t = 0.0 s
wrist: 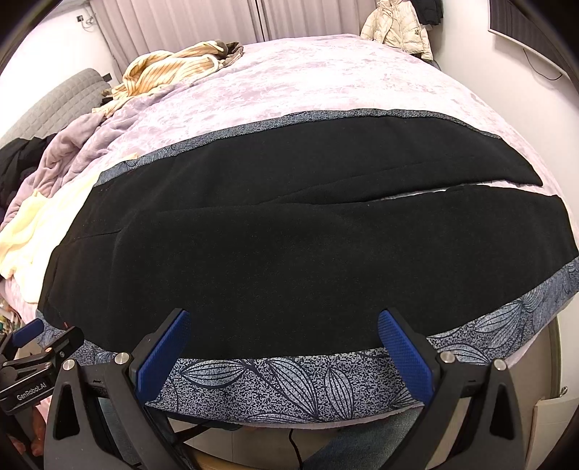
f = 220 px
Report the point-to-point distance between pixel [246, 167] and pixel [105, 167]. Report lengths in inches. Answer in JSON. {"answer_in": 16.8}
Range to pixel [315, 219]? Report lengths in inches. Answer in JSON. {"answer_in": 6.9}
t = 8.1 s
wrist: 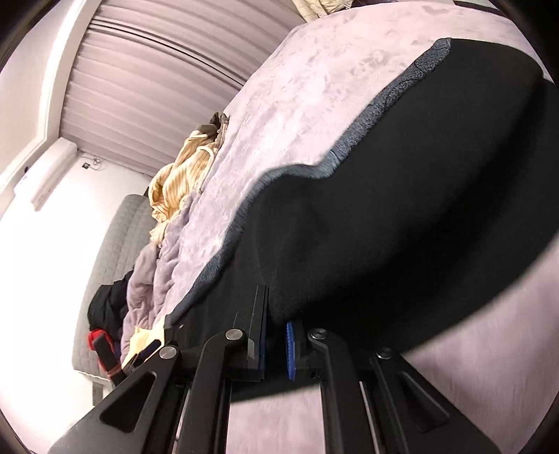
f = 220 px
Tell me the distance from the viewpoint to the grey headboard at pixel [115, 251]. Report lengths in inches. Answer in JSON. {"answer_in": 53.7}
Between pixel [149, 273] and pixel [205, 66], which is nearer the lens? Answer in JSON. {"answer": "pixel [149, 273]"}
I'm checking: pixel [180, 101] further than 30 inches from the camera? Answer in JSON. {"answer": true}
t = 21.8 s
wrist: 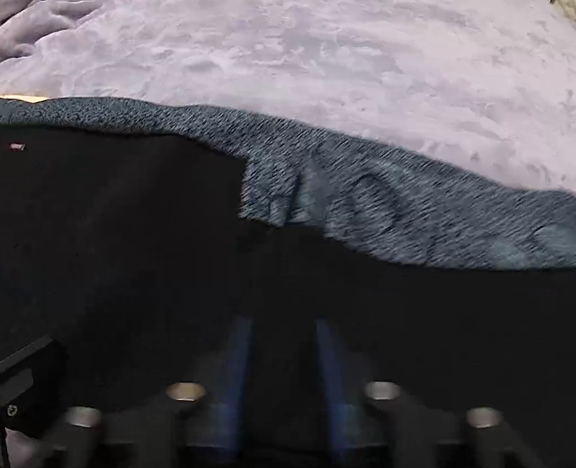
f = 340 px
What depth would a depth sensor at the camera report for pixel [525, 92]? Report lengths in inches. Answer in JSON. {"answer_in": 11.5}
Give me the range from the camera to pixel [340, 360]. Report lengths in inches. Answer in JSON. {"answer_in": 3.9}
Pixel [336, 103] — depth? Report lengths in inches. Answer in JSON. {"answer_in": 10.3}
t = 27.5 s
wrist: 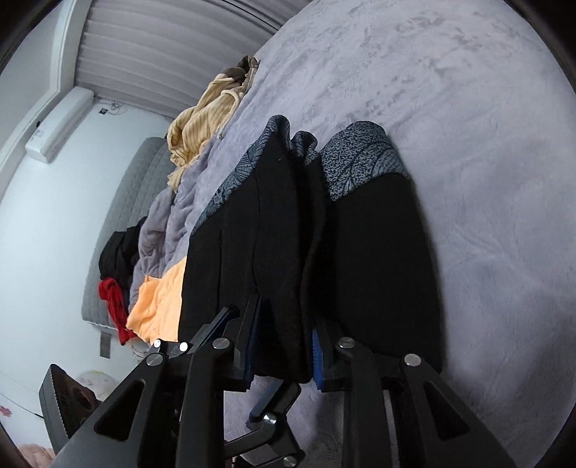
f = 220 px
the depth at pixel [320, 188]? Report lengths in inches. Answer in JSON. {"answer_in": 5.6}
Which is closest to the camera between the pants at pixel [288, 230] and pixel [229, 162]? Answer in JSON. {"answer": "pants at pixel [288, 230]"}
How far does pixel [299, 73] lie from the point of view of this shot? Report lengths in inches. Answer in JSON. {"answer_in": 12.8}
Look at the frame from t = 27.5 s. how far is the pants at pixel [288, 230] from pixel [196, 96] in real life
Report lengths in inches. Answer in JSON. {"answer_in": 88.5}
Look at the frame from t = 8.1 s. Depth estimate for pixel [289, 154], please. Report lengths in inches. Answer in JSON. {"answer_in": 12.0}
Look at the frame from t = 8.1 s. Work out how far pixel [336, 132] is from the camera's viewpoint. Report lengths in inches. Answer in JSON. {"answer_in": 9.0}
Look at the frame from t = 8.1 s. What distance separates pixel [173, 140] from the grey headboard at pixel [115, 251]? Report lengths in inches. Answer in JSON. {"answer_in": 46.2}
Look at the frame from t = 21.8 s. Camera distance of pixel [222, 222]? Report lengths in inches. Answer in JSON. {"answer_in": 7.3}
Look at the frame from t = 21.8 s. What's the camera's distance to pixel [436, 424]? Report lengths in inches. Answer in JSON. {"answer_in": 2.7}
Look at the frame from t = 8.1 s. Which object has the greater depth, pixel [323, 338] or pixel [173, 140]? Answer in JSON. {"answer": "pixel [173, 140]"}
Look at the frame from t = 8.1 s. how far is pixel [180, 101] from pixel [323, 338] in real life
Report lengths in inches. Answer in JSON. {"answer_in": 80.5}
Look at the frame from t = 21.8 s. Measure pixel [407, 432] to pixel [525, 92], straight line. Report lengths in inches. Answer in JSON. {"answer_in": 15.3}
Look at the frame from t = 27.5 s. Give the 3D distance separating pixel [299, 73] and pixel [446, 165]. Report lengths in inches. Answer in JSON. {"answer_in": 14.5}
